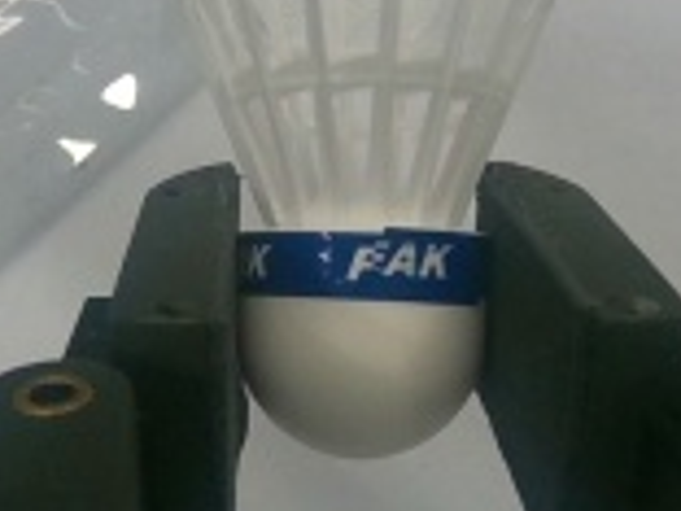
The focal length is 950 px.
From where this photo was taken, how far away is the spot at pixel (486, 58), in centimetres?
9.5 centimetres
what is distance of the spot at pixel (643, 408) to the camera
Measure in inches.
3.1 inches
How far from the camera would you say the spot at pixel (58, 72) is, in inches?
8.1 inches
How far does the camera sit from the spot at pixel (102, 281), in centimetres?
18.2 centimetres
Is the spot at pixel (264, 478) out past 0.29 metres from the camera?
no
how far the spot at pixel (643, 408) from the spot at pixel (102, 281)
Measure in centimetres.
12.6 centimetres
